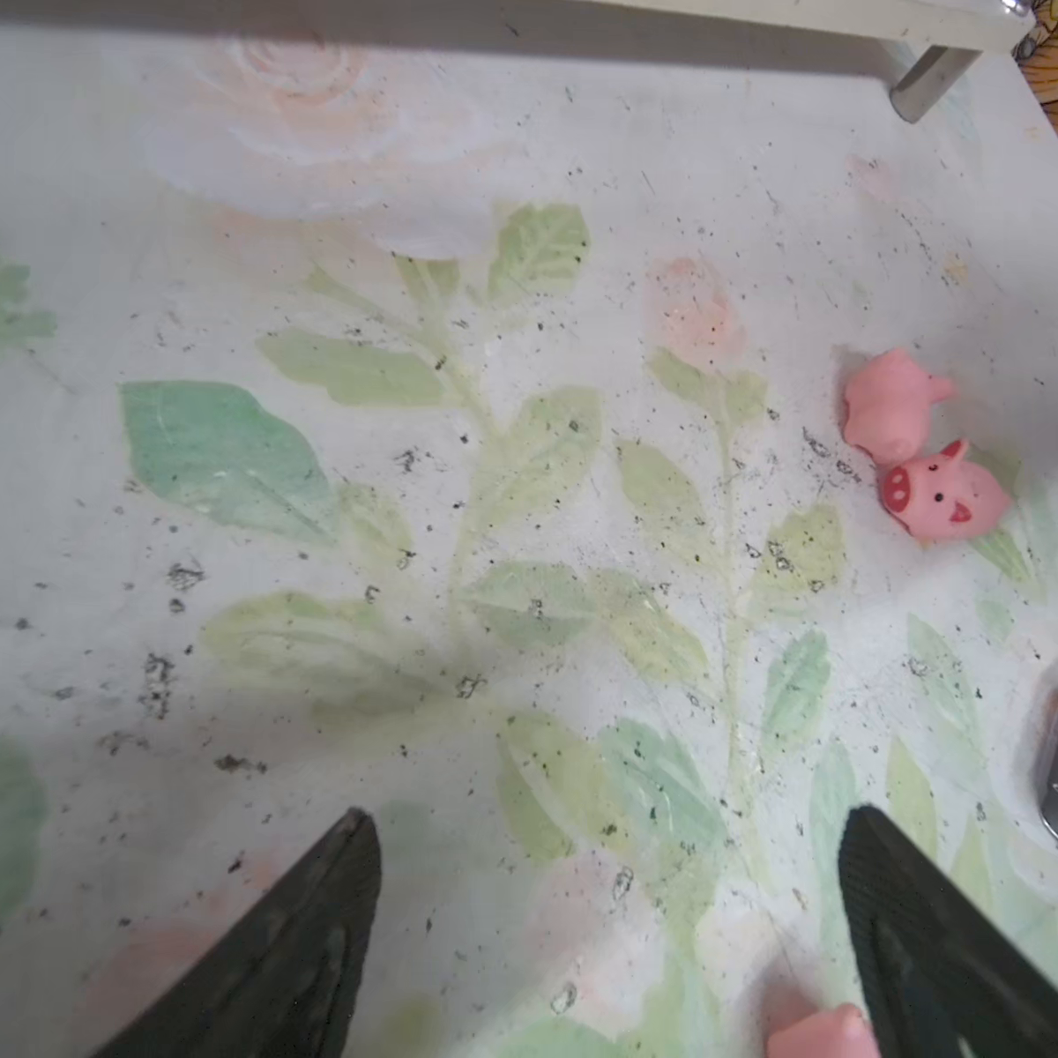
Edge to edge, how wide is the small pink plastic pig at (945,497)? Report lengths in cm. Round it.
4 centimetres
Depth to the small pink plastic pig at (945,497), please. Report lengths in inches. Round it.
9 inches
